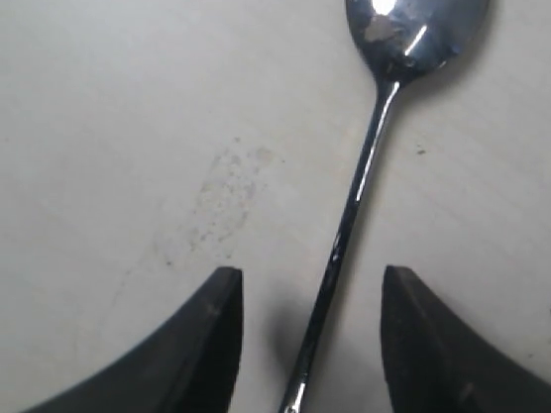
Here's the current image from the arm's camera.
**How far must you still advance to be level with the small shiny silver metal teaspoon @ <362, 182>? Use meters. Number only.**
0.027

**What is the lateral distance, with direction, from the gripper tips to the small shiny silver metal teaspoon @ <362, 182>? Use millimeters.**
14 right

